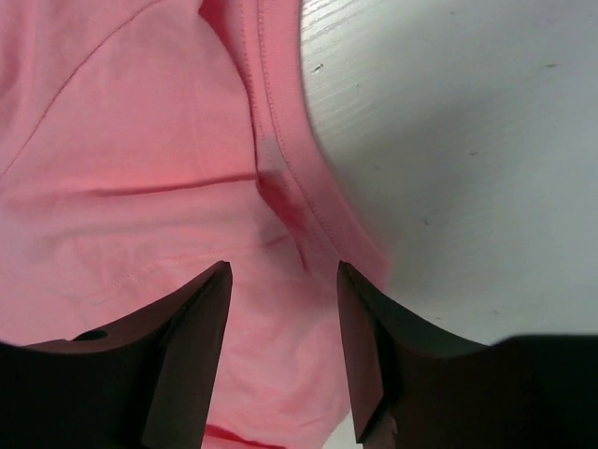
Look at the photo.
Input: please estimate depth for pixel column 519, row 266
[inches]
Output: 7 inches.
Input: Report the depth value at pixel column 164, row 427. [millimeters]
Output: 78 millimeters.
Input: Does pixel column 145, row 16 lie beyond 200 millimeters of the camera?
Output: No.
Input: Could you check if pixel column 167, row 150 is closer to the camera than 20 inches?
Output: Yes.
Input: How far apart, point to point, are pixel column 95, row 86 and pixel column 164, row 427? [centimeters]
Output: 15 centimeters.
